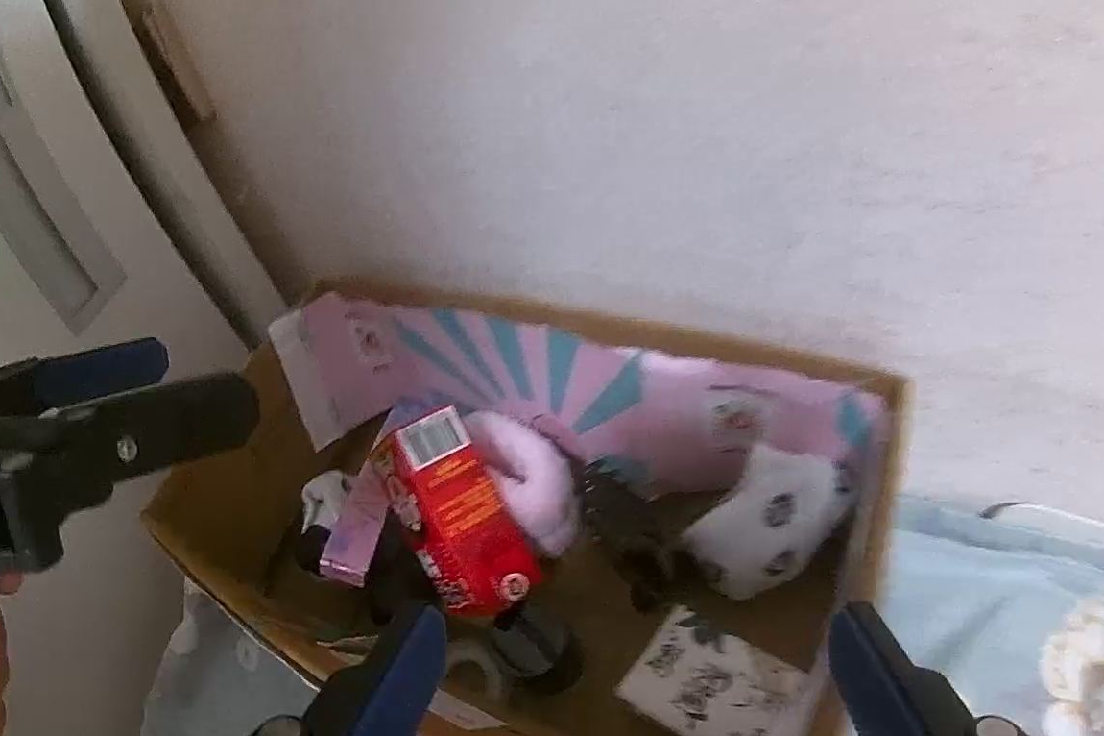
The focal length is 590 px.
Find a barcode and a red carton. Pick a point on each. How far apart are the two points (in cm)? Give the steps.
Barcode: at (431, 438), depth ≈ 23.2 cm
Red carton: at (479, 560), depth ≈ 22.6 cm
Gap in the image plane ≈ 5.3 cm
Depth gap = 23.2 − 22.6 = 0.6 cm
Straight-line distance = √(gap in the image plane² + depth gap²) = √(5.3² + 0.6²) = 5.3 cm
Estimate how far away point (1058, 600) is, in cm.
22.7
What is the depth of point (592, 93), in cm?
16.4
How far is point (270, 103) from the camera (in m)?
0.208
